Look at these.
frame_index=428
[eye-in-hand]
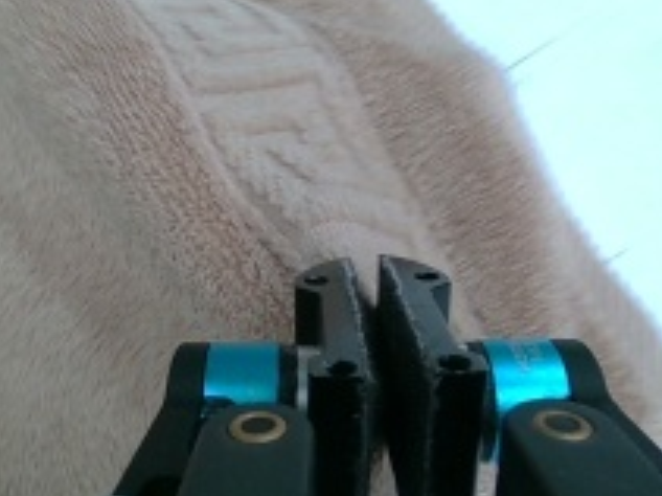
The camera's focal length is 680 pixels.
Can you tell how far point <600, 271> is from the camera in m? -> 0.169 m
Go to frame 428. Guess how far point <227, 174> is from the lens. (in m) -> 0.162 m
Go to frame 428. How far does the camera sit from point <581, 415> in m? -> 0.072 m
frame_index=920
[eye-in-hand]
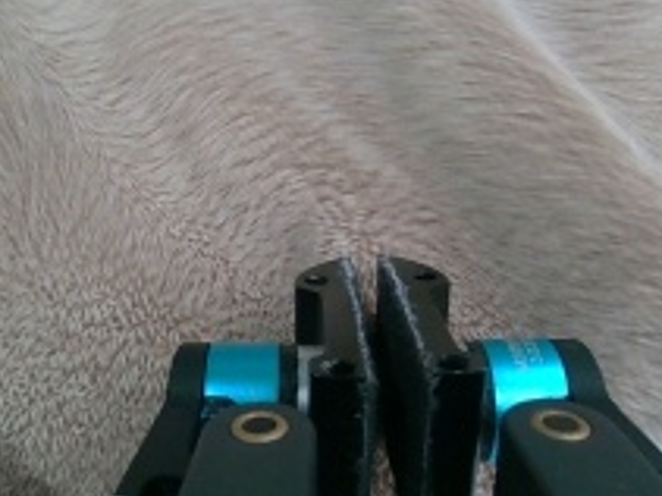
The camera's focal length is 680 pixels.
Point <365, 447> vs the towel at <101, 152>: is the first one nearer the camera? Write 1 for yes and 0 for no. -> 1
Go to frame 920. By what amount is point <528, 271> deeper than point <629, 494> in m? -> 0.087 m
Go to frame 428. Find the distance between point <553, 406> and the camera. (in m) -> 0.074 m
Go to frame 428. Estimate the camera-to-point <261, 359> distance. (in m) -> 0.086 m
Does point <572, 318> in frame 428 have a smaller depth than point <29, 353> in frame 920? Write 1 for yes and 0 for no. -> 0
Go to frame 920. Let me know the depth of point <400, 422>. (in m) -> 0.090 m
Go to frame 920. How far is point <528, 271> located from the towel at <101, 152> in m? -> 0.098 m
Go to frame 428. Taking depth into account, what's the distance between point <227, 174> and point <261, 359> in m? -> 0.084 m
